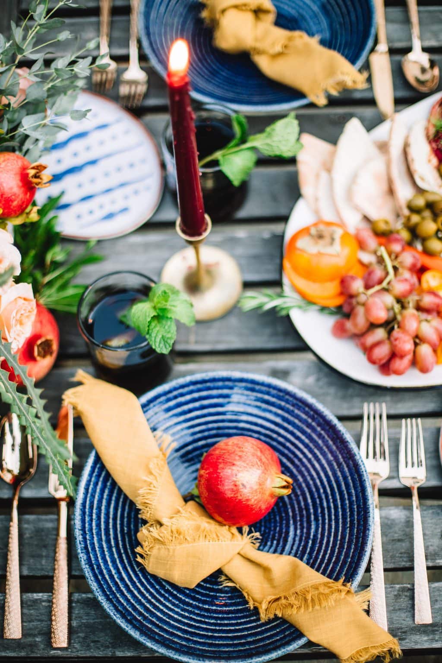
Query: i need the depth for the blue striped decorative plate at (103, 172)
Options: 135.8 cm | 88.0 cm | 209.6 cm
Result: 88.0 cm
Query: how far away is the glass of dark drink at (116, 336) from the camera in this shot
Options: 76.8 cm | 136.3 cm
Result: 76.8 cm
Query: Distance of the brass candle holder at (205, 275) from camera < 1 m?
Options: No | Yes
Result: Yes
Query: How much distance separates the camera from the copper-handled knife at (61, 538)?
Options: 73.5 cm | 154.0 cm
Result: 73.5 cm
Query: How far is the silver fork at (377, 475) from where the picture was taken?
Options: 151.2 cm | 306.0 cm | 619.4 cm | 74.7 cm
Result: 74.7 cm
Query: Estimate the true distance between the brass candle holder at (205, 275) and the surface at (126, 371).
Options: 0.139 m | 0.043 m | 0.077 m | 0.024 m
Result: 0.139 m
